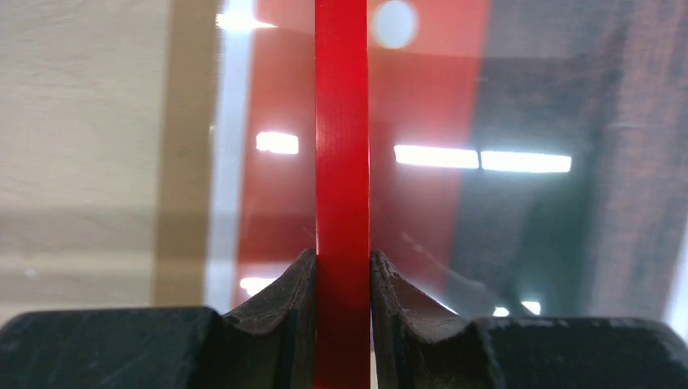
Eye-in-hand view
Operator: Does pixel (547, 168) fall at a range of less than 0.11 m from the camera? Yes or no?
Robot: no
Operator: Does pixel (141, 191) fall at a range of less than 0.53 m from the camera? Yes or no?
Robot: yes
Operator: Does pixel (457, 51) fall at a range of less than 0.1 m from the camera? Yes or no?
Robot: no
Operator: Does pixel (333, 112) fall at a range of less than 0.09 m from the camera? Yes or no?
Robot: no
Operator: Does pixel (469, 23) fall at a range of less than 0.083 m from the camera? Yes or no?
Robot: no
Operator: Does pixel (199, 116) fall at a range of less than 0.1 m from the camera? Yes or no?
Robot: no
